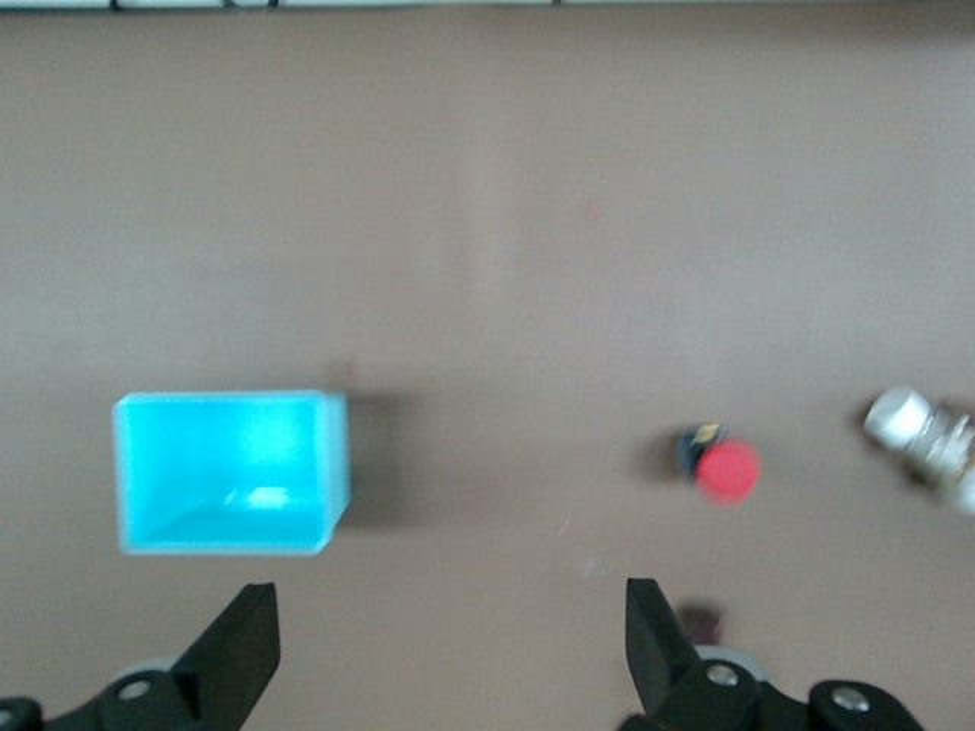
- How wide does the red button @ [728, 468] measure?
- 4 centimeters
